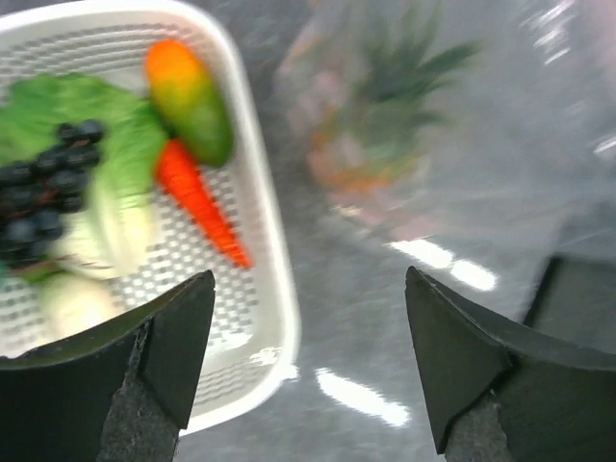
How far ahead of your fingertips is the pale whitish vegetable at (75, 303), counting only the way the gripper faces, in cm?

7.8cm

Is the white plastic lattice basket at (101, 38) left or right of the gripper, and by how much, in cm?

18.6cm left

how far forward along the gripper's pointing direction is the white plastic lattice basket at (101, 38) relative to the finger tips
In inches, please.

10.4in

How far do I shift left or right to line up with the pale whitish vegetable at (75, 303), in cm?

20.4cm left

